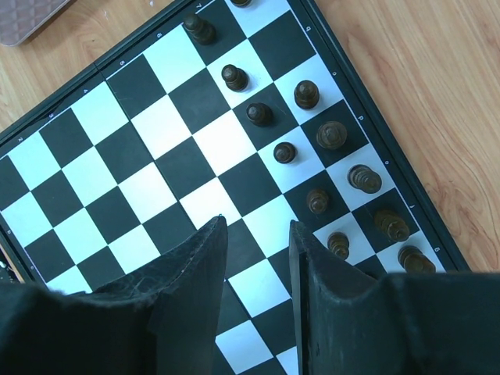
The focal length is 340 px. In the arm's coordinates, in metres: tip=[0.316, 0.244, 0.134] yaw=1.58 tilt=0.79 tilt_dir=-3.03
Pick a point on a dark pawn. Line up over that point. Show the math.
Dark pawn: pixel (201, 29)
Going straight down, the gripper lands at: (276, 198)
Error right in the picture ≈ -0.048 m
Error up in the picture ≈ 0.114 m
Picture right, in the arm's axes = (cos(yaw), sin(yaw)) = (cos(1.58), sin(1.58)) = (-0.009, 1.000)
Picture up, in the arm's axes = (-sin(yaw), cos(yaw)) = (-1.000, -0.009)
Move = error right * picture right + error up * picture up = -0.048 * (-0.009, 1.000) + 0.114 * (-1.000, -0.009) = (-0.114, -0.049) m
Target = tip + move = (0.316, 0.244) + (-0.114, -0.049) = (0.202, 0.195) m
Length of the move = sqrt((-0.114)^2 + (-0.049)^2) = 0.124 m
Lined up before the move (within 0.02 m)? 0.124 >= 0.02, so no
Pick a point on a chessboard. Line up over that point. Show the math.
Chessboard: pixel (219, 121)
Going straight down, the gripper lands at: (276, 198)
Error right in the picture ≈ -0.041 m
Error up in the picture ≈ 0.055 m
Picture right, in the arm's axes = (cos(yaw), sin(yaw)) = (cos(1.58), sin(1.58)) = (-0.009, 1.000)
Picture up, in the arm's axes = (-sin(yaw), cos(yaw)) = (-1.000, -0.009)
Move = error right * picture right + error up * picture up = -0.041 * (-0.009, 1.000) + 0.055 * (-1.000, -0.009) = (-0.055, -0.041) m
Target = tip + move = (0.316, 0.244) + (-0.055, -0.041) = (0.261, 0.203) m
Length of the move = sqrt((-0.055)^2 + (-0.041)^2) = 0.069 m
Lined up before the move (within 0.02 m)? 0.069 >= 0.02, so no
